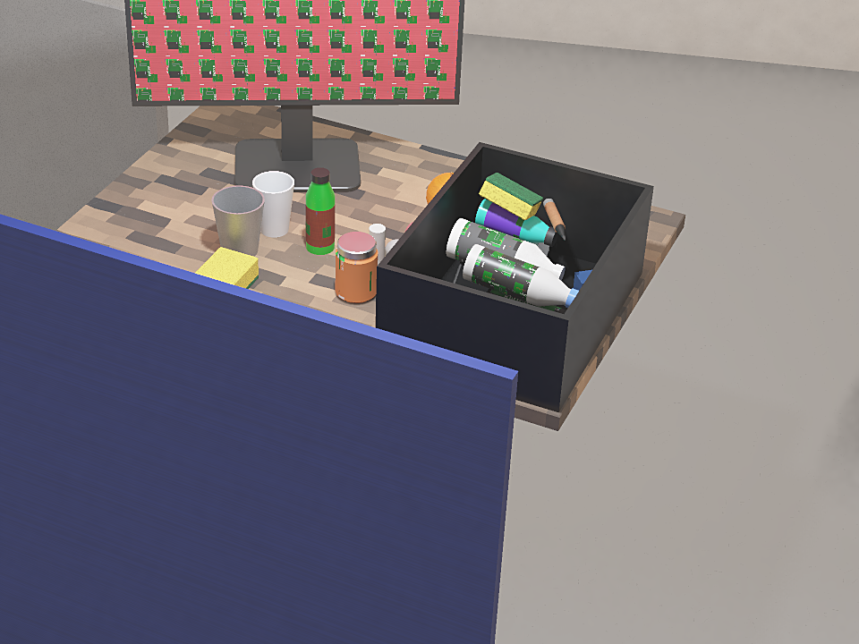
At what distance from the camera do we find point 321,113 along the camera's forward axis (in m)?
4.737

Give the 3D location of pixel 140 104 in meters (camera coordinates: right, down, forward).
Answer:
(-0.497, -0.374, 2.995)

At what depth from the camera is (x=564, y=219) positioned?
2.865 m

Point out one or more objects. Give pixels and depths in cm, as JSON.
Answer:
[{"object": "bottle", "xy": [515, 278], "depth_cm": 259.7}, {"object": "jar", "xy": [356, 266], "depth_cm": 272.8}]

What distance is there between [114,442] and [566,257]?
808mm

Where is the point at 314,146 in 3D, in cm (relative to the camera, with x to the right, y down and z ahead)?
(-20.7, -31.7, 314.1)

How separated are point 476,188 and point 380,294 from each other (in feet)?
1.219

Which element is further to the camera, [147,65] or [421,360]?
[147,65]

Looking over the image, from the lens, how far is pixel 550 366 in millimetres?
2534

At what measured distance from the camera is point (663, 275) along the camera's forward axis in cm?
417.8

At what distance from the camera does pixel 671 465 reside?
362.1cm

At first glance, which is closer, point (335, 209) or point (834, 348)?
point (335, 209)

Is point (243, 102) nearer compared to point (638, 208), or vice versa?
point (638, 208)

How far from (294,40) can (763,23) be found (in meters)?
2.401

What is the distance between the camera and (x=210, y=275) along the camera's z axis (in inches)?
108.48

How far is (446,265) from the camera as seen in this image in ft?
9.312

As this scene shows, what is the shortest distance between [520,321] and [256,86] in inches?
29.90

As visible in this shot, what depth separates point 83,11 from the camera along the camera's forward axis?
11.955ft
